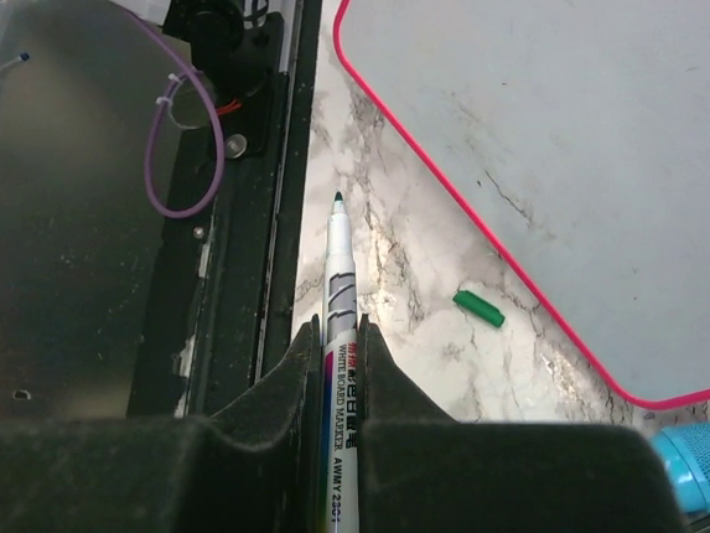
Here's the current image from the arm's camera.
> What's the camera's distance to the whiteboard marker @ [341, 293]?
0.142 meters
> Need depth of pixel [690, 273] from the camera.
0.255 meters
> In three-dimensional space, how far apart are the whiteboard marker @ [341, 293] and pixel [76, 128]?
0.631 meters
